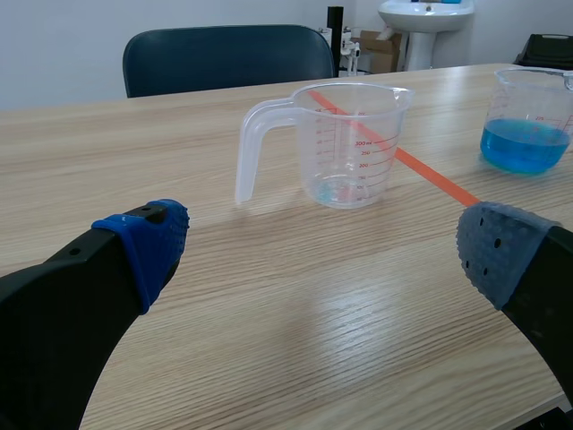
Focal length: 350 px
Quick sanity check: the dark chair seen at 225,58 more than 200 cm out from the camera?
nope
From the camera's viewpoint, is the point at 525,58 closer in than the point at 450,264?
nope
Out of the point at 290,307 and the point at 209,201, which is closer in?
the point at 290,307
